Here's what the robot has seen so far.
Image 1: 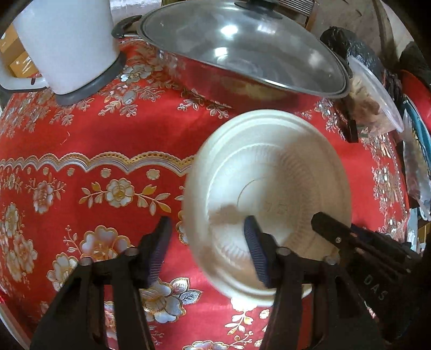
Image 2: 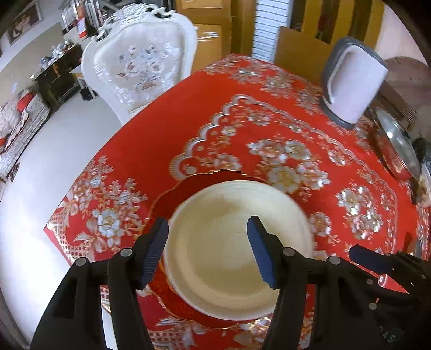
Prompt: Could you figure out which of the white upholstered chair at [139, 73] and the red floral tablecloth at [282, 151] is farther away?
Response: white upholstered chair

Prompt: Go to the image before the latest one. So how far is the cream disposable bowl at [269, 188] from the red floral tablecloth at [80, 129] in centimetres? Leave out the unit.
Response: 23.0

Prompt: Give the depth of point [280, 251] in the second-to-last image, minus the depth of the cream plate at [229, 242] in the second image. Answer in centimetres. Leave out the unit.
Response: -9.4

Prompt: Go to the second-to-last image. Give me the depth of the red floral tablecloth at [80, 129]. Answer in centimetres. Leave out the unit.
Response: 15.7

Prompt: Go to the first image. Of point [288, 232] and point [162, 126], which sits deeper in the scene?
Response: point [162, 126]

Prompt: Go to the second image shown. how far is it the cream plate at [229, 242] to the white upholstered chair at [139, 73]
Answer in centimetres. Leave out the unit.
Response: 72.0

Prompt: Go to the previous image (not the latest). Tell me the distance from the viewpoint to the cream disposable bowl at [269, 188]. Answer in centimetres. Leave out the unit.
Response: 15.6

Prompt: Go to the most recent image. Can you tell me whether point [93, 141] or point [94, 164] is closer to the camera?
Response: point [94, 164]

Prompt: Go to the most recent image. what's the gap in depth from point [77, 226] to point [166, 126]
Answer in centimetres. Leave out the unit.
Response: 10.1

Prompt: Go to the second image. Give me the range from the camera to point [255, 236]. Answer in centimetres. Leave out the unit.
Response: 9.7

